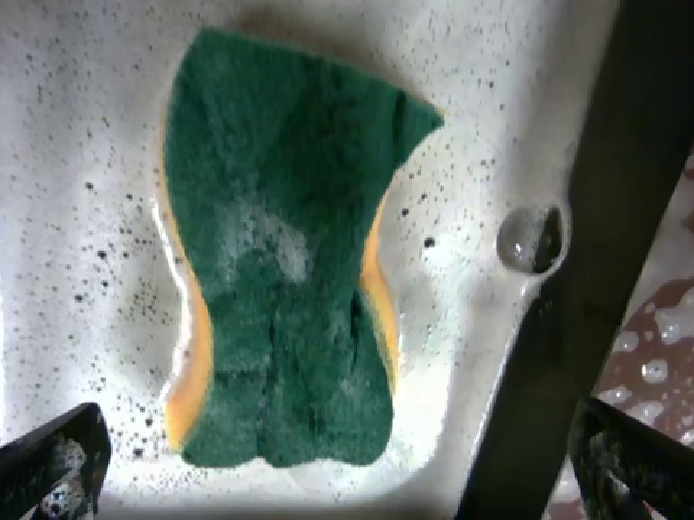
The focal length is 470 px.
How much distance lies between the green-and-yellow sponge located at x=284, y=260 and the surface at x=401, y=162, point to point?
1.6 inches
Which one is more distant from the lens: the green-and-yellow sponge located at x=284, y=260 or the surface at x=610, y=416?
the green-and-yellow sponge located at x=284, y=260
What's the 3D distance the surface at x=610, y=416 to the surface at x=159, y=249?
4.8 inches
If you measured straight from the surface at x=15, y=165 to the surface at x=310, y=416 with a ruler, what would you get?
4.2 inches
For this image, determine the depth of the surface at x=401, y=162.
4.9 inches
Depth check: which is nearer the camera, the surface at x=412, y=42 or the surface at x=289, y=153?
the surface at x=289, y=153
